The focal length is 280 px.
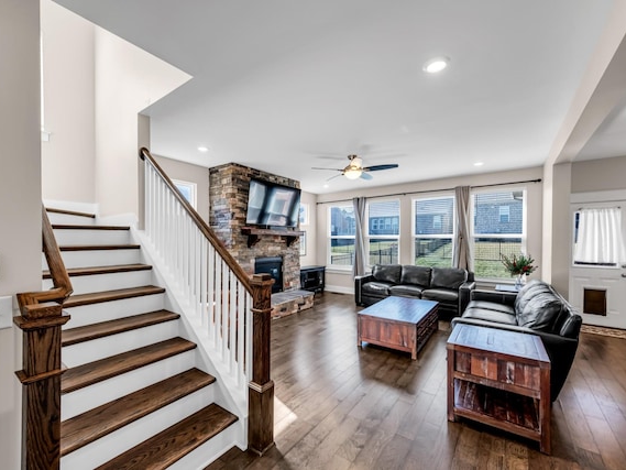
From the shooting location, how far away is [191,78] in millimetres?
2374

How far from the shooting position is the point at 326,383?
281 centimetres

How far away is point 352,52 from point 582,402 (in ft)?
11.5

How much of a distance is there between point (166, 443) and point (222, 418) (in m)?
0.35

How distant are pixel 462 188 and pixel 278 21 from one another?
5.17m

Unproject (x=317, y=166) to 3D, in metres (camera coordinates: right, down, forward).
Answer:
(0.07, -1.23, 5.16)

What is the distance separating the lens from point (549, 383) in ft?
6.45

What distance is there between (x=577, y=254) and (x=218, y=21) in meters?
6.15

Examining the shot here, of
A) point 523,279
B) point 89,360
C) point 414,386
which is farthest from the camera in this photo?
point 523,279

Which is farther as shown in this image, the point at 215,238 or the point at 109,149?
the point at 109,149

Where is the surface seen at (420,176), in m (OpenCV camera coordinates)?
(2.21, -1.20, 5.98)

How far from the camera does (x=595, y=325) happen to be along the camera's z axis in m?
4.79

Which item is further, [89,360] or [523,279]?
[523,279]

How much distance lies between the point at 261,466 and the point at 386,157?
4.24 metres

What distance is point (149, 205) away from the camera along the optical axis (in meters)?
2.85

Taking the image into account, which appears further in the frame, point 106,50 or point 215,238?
point 106,50

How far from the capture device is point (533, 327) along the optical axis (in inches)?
103

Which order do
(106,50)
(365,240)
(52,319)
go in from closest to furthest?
(52,319)
(106,50)
(365,240)

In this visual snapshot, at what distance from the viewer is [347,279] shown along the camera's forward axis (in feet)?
24.4

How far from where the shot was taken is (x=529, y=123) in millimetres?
3354

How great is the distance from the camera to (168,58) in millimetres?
2121

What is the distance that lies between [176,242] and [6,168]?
1.36 m

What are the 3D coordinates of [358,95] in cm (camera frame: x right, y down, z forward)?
(41, -130, 268)
